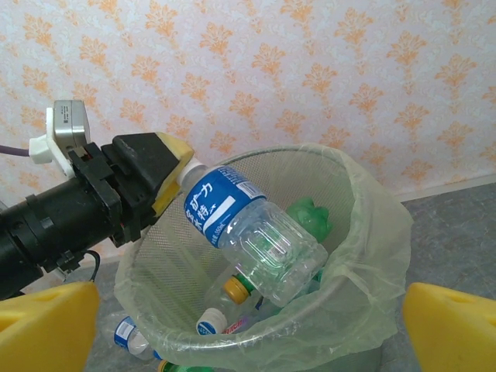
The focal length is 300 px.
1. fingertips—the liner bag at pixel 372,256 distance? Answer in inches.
6.4 inches
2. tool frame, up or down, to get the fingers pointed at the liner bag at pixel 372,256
down
